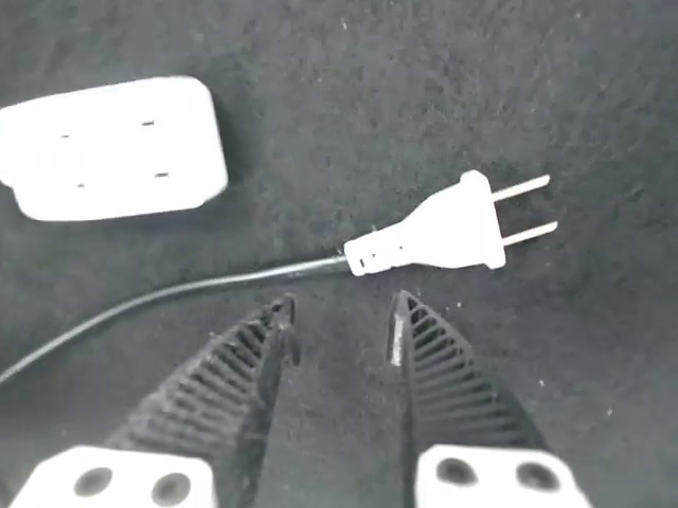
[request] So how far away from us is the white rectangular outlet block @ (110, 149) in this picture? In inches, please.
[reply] ~4.4in
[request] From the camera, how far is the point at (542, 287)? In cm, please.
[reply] ~13.1cm
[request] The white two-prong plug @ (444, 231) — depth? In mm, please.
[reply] ~122mm
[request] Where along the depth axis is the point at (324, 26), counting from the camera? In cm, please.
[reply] ~11.5cm
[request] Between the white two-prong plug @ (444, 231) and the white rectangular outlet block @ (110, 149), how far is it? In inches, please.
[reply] ~3.2in
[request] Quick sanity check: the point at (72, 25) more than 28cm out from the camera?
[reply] nope
